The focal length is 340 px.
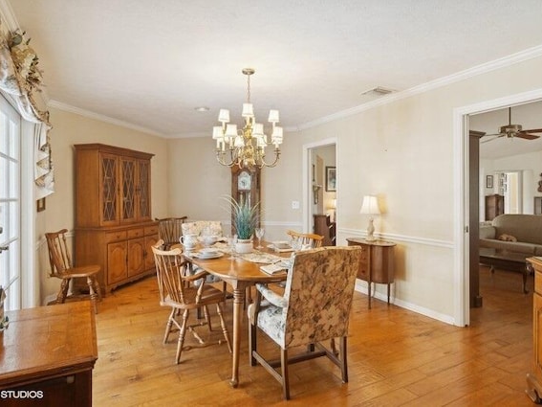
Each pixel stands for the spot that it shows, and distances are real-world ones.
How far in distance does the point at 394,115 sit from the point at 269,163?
2.57m

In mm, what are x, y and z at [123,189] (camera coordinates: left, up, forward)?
(2127, 206, 4846)

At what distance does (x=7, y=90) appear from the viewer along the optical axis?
72.0 inches

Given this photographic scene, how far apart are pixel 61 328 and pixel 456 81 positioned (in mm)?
3825

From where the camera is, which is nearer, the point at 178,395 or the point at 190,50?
the point at 178,395

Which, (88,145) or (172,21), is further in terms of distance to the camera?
(88,145)

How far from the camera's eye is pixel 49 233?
150 inches

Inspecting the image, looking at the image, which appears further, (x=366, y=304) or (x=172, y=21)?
(x=366, y=304)

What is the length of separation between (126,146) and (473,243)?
511 centimetres

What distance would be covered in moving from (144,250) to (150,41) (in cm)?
342

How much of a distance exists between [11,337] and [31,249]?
7.62ft

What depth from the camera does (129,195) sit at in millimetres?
4979

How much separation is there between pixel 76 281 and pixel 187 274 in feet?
5.88

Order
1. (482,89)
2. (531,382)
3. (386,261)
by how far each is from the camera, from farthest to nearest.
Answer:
1. (386,261)
2. (482,89)
3. (531,382)

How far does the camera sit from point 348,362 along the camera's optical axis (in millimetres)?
2678

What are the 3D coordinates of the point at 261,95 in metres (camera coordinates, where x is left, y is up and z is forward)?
(0.11, 1.28, 4.01)

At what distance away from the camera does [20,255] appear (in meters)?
3.17

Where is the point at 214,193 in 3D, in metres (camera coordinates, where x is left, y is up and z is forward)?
(1.07, 0.18, 6.36)

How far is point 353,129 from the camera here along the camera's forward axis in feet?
15.6

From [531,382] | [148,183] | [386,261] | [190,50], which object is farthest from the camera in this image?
[148,183]

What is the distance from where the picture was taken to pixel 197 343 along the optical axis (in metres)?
2.98

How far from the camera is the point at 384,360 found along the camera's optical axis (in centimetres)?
270

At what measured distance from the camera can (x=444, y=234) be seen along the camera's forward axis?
141 inches
